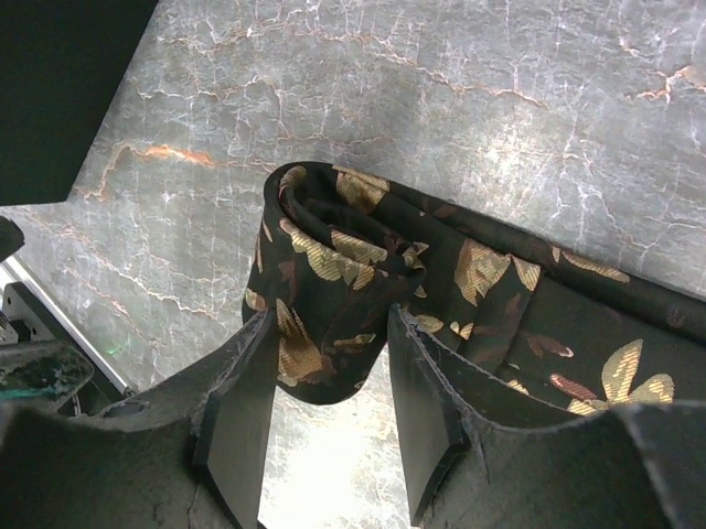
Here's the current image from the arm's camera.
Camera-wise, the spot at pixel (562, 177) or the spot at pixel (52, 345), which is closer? the spot at pixel (52, 345)
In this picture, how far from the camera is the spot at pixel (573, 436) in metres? 0.039 meters
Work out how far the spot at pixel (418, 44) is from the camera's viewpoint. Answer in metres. 0.174 meters
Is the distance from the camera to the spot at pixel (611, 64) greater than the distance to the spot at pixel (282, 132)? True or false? false
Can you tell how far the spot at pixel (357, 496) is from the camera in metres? 0.224 meters
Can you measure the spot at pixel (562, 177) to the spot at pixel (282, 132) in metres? 0.118 meters
